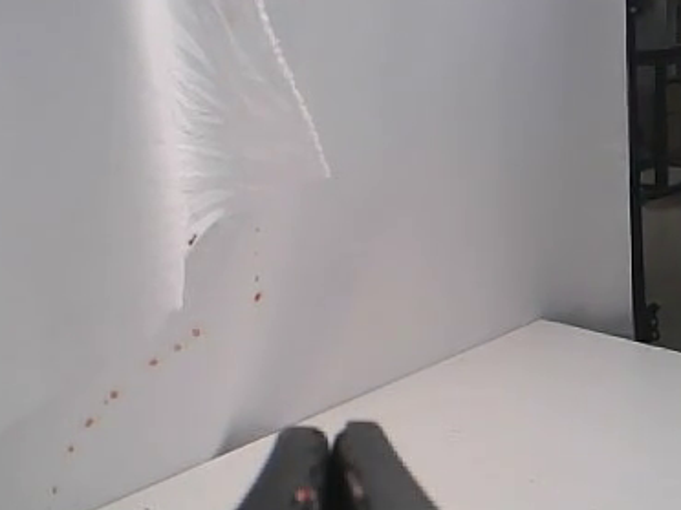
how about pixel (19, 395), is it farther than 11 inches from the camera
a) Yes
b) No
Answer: a) Yes
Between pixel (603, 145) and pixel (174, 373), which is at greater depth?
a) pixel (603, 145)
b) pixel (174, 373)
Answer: a) pixel (603, 145)
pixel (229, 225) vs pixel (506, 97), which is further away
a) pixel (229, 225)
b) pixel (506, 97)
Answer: b) pixel (506, 97)
